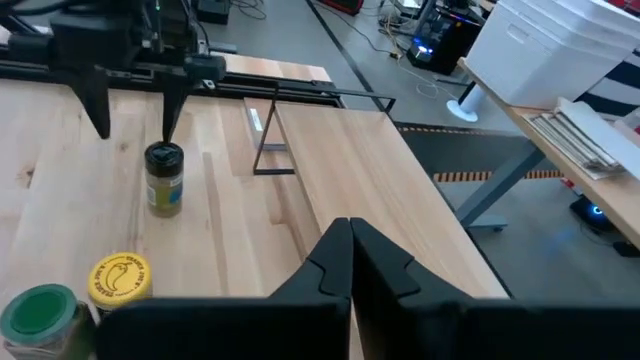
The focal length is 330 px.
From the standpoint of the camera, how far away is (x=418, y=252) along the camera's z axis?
0.362m

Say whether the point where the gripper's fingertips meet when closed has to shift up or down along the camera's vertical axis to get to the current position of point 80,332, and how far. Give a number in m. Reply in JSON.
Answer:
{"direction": "down", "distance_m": 0.116}

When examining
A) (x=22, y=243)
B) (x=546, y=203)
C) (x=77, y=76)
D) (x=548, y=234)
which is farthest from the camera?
(x=546, y=203)

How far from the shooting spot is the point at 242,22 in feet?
9.181

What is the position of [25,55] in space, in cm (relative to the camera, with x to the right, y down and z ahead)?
(-25.7, -10.7, 28.3)

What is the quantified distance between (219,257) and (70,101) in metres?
0.386

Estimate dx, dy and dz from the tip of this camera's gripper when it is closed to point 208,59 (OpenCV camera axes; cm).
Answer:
(-11.9, -13.5, 21.1)

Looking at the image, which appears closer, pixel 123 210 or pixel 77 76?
pixel 77 76

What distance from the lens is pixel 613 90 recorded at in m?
1.178

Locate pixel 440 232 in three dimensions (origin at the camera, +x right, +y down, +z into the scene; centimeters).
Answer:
(14.9, 6.7, 39.5)

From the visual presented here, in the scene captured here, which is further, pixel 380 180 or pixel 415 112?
pixel 415 112

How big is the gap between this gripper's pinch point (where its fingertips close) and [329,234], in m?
0.023

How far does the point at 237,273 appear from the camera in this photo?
437 millimetres

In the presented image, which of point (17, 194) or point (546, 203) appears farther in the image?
point (546, 203)

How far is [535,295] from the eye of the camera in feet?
5.624

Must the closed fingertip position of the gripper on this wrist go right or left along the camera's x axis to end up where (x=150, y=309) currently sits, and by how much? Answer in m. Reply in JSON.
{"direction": "left", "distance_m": 0.029}

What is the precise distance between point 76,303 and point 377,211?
30.1 centimetres

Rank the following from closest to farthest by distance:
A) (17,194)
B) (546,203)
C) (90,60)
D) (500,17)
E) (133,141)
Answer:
1. (90,60)
2. (17,194)
3. (133,141)
4. (500,17)
5. (546,203)

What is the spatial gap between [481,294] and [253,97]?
1.877ft

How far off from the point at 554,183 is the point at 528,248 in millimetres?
1022

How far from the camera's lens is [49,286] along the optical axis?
0.869 feet

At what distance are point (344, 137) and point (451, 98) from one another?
10.026 ft

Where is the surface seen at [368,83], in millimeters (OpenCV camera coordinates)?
(430, -809, 2795)

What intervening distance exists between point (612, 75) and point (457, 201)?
1095 mm

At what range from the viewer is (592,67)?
1022mm

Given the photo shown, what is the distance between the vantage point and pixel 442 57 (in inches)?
133.63

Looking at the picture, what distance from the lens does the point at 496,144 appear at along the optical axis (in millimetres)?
2800
